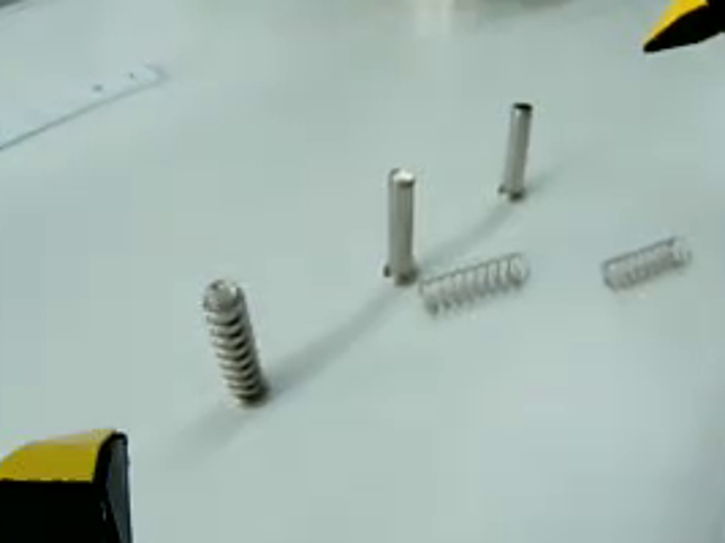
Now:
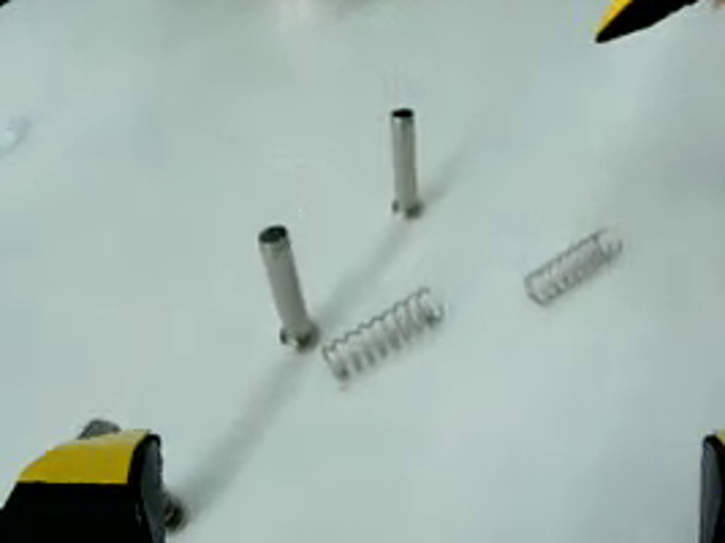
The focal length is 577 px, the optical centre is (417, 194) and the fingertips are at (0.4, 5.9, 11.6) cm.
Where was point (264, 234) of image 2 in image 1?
[393, 180]
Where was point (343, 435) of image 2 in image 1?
[426, 364]
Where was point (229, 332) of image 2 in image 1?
[338, 261]
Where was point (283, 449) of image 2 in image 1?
[370, 360]
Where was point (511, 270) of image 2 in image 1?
[592, 255]
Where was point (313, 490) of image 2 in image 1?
[389, 397]
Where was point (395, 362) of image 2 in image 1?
[480, 310]
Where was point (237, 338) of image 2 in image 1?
[345, 266]
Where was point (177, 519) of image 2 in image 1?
[260, 395]
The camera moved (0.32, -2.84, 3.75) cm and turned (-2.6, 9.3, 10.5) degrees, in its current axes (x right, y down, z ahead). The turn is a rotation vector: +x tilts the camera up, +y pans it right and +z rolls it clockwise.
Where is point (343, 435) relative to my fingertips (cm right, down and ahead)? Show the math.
Match in image 1: (426, 364)
Lens distortion: too large to triangulate
Depth ≈ 19.7 cm
Right of the camera ≈ -2.7 cm
Down from the camera ≈ 8.9 cm
Offset = (right, down, depth) - fingertips = (-2.7, 8.9, 19.7) - (0.4, 5.9, 11.6) = (-3.1, 3.0, 8.1) cm
Between the fingers? no
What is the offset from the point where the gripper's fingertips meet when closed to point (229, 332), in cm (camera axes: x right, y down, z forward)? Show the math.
Match in image 1: (338, 261)
Lens distortion: too large to triangulate
Depth ≈ 23.8 cm
Right of the camera ≈ -8.2 cm
Down from the camera ≈ 6.1 cm
Offset = (right, down, depth) - fingertips = (-8.2, 6.1, 23.8) - (0.4, 5.9, 11.6) = (-8.6, 0.2, 12.2) cm
Between the fingers? no
